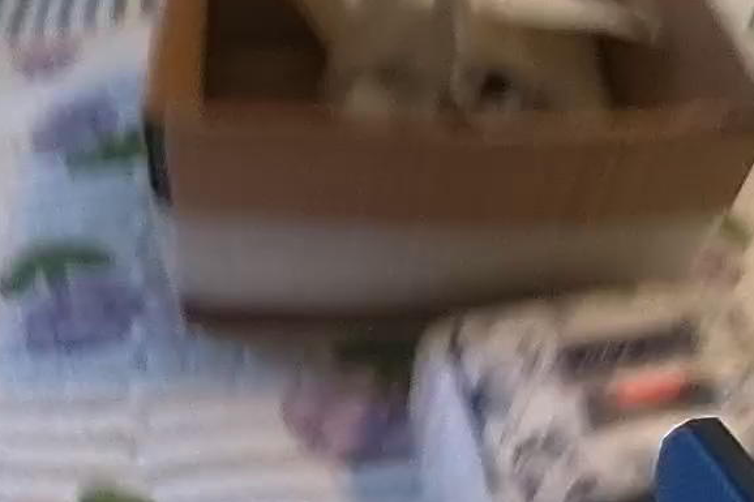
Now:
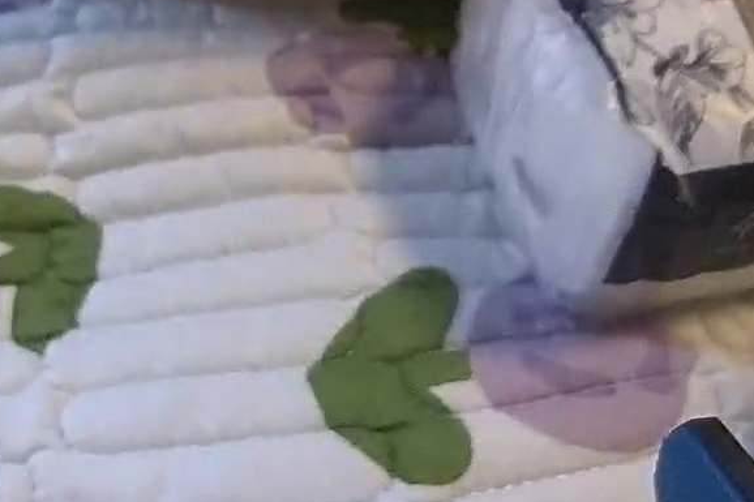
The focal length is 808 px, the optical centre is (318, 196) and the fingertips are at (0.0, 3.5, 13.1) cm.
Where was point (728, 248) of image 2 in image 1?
out of view
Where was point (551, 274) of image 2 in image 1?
out of view
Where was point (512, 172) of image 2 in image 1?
[434, 497]
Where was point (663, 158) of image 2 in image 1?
out of view
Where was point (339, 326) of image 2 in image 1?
out of view
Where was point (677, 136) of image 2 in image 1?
[525, 494]
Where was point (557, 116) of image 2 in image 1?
[455, 474]
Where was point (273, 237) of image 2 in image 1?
out of view
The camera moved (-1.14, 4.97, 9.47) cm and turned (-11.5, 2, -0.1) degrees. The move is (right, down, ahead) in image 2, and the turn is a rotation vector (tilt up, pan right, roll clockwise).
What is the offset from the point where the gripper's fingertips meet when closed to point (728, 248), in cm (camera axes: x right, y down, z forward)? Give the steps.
Same point in image 1: out of view, so can't triangulate
Estimated depth ~ 13.7 cm
Right of the camera ~ 7.7 cm
Down from the camera ~ 1.0 cm
Offset = (right, down, depth) - fingertips = (7.7, 1.0, 13.7) - (0.0, 3.5, 13.1) = (7.7, -2.5, 0.6) cm
Between the fingers? no
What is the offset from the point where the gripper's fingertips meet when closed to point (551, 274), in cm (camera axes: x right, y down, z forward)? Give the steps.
Same point in image 1: out of view, so can't triangulate
Estimated depth ~ 15.0 cm
Right of the camera ~ 4.5 cm
Down from the camera ~ 1.5 cm
Offset = (right, down, depth) - fingertips = (4.5, 1.5, 15.0) - (0.0, 3.5, 13.1) = (4.5, -2.0, 1.9) cm
Between the fingers? no
